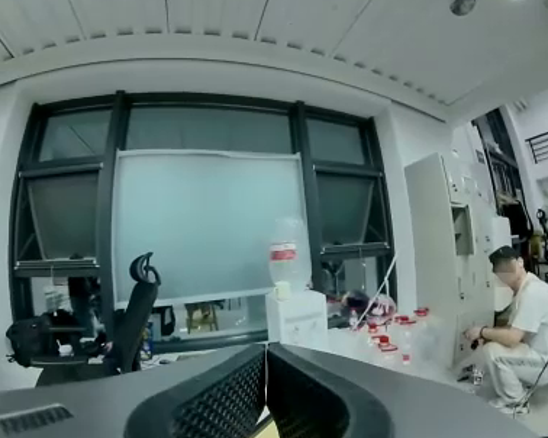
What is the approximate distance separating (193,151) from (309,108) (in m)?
1.244

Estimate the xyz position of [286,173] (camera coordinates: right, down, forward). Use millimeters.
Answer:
(111, -414, 1959)

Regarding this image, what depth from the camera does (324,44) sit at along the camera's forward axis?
64.38 inches

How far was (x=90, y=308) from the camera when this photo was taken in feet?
4.317

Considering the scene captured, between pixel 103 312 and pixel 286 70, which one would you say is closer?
pixel 103 312

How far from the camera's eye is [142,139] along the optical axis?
5.514ft

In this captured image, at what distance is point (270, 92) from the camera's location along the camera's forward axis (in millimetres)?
1877

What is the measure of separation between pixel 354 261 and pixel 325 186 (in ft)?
3.109

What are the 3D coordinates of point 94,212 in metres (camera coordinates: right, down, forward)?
(-1.410, -0.072, 1.447)

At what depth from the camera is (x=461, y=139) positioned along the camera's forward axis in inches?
100.12

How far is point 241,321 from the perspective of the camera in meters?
1.708

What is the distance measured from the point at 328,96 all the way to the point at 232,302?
2083 millimetres

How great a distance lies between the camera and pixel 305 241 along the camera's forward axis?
1291mm

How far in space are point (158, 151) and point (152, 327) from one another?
4.613 ft

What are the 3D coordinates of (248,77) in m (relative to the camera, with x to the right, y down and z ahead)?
(-0.210, -1.185, 1.668)

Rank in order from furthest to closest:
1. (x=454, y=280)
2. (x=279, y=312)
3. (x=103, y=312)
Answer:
1. (x=454, y=280)
2. (x=103, y=312)
3. (x=279, y=312)

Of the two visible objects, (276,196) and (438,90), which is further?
(438,90)

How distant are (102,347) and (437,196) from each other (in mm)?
2910

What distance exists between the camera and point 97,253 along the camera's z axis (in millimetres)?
1335

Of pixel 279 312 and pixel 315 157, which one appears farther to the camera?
pixel 315 157

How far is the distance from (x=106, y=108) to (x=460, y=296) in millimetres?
3391

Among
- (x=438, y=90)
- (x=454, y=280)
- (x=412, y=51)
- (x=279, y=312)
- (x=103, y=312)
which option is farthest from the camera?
(x=438, y=90)

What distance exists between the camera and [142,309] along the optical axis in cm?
89.6
